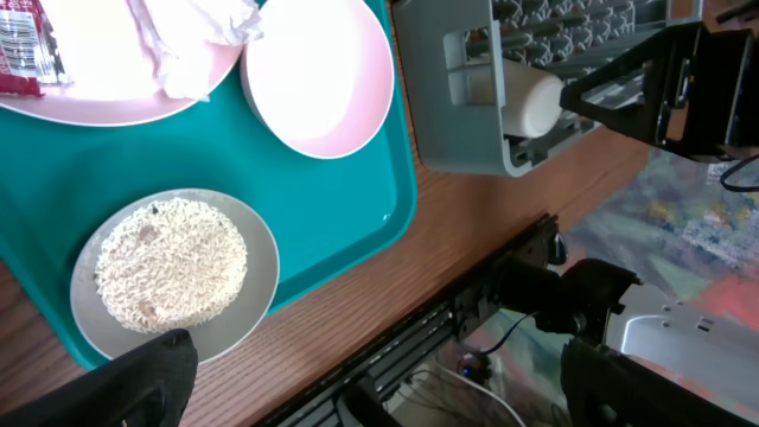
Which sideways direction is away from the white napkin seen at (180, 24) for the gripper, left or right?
Right.

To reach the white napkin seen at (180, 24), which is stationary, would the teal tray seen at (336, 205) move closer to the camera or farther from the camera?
Closer.

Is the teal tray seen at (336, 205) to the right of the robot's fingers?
No.

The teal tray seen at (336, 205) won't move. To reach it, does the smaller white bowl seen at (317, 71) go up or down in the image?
Down.

